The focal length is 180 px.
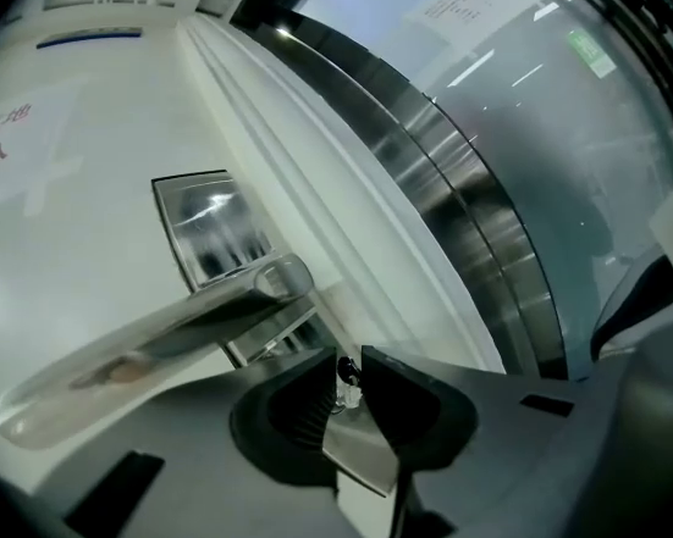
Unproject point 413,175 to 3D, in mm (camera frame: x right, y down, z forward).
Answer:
(169, -207, 358)

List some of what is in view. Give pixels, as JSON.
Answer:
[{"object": "handle", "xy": [160, 340]}, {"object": "small shiny key", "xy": [346, 377]}]

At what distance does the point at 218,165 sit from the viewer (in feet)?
0.490

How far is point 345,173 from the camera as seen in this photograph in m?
0.185

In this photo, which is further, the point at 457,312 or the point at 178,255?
the point at 457,312

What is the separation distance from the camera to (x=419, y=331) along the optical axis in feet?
0.514

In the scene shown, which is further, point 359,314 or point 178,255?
point 359,314

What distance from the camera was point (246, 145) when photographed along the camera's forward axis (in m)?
0.154

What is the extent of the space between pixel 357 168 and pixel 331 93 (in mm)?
382

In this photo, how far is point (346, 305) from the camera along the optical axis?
14.6cm

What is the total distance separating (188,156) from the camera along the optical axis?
13.2 cm

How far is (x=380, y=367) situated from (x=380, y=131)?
1.546ft

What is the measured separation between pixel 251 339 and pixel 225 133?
21.9 centimetres

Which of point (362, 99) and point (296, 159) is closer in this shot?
point (296, 159)

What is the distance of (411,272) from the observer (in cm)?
17.6

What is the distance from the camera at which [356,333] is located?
0.148 metres

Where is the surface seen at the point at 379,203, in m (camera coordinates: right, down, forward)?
(0.047, -0.072, 0.191)

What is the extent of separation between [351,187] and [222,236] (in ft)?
0.427
